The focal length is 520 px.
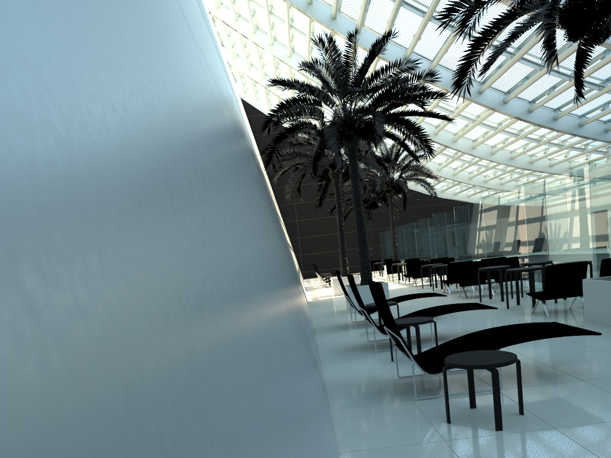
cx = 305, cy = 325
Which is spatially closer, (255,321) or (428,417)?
(255,321)

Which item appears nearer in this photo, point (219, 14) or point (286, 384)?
point (286, 384)

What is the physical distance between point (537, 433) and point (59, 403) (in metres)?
3.98

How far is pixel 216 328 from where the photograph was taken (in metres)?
1.03

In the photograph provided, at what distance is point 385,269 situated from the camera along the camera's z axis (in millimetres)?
26828

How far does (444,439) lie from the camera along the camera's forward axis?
3.91 meters

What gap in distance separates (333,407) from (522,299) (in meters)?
8.21

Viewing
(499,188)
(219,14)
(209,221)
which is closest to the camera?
(209,221)

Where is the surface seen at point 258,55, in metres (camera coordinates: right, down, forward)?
(-2.40, -13.70, 26.33)

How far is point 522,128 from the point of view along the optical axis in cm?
2135

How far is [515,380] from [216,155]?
13.3 feet

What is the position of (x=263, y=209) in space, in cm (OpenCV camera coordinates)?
(-48, -132, 590)

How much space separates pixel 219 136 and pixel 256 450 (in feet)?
7.75

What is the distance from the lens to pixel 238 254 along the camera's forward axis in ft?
6.11

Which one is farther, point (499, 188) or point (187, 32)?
point (499, 188)

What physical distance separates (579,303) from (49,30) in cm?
1096

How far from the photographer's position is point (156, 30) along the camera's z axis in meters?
1.73

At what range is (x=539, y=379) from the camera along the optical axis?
5190mm

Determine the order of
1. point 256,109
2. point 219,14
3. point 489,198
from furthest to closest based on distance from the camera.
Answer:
point 256,109, point 219,14, point 489,198

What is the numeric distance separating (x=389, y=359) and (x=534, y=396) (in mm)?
2460

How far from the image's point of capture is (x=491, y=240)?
1545cm

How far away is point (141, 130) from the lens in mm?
971

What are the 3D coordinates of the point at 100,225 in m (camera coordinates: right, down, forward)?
(-0.23, -0.11, 0.59)
